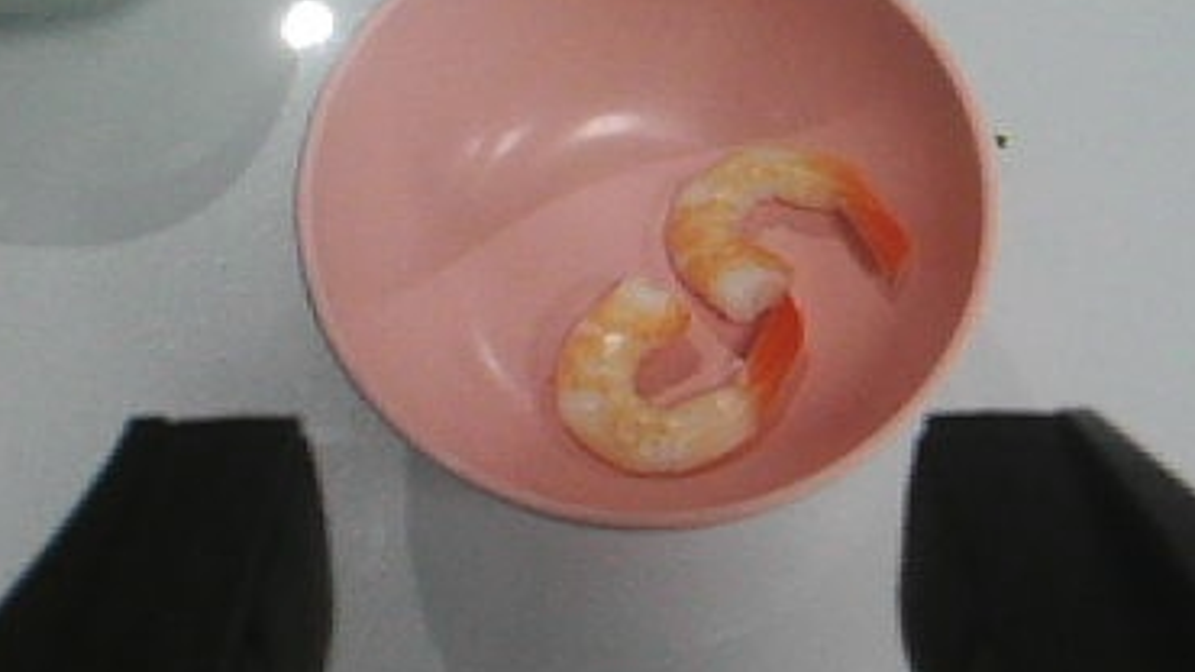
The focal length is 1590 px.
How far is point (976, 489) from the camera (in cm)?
10.2
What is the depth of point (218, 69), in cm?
39.1
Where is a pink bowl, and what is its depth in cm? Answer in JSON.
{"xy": [518, 108], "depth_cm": 35.3}
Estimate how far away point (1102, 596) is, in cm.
9.3
